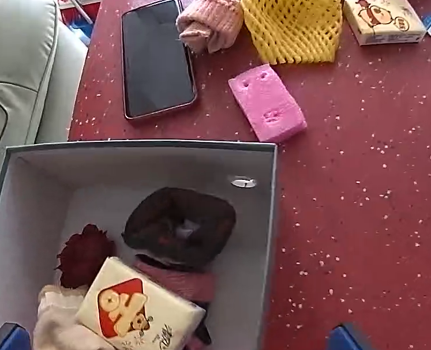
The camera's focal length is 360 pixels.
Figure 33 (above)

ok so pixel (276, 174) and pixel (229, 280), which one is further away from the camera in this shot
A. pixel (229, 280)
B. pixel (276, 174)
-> A. pixel (229, 280)
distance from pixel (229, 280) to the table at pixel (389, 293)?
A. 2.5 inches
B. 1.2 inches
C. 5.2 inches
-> C. 5.2 inches
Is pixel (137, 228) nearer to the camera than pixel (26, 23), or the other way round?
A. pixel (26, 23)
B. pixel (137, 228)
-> B. pixel (137, 228)
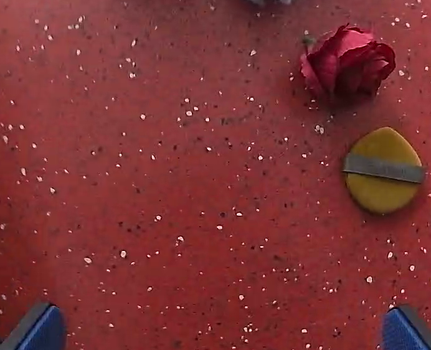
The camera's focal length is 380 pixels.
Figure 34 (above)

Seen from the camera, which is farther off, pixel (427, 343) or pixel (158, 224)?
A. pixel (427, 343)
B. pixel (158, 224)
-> B. pixel (158, 224)
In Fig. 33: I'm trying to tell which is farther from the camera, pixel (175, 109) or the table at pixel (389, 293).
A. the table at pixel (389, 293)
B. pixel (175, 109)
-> B. pixel (175, 109)
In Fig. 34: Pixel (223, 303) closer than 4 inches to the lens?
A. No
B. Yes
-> A. No
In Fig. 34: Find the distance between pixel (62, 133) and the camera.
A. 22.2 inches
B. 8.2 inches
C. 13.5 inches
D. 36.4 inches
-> B. 8.2 inches
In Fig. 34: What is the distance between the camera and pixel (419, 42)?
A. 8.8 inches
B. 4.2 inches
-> A. 8.8 inches
